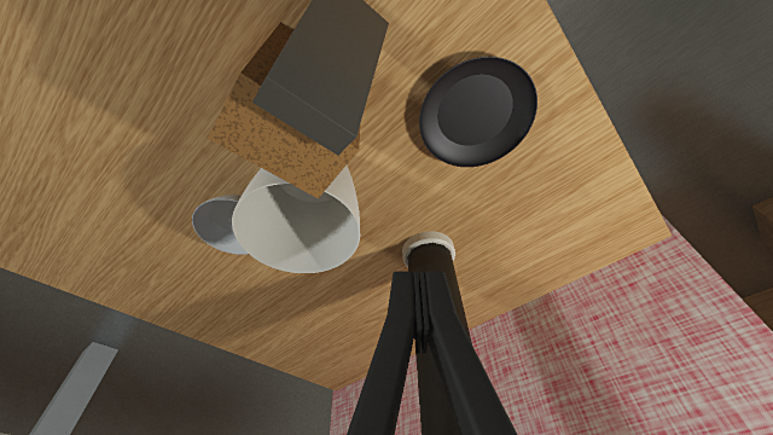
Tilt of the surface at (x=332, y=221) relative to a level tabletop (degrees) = 79
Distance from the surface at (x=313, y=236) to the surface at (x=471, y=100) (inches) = 10.9
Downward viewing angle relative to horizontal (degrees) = 48
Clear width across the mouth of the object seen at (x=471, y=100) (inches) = 5.6
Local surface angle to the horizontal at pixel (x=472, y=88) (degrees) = 0
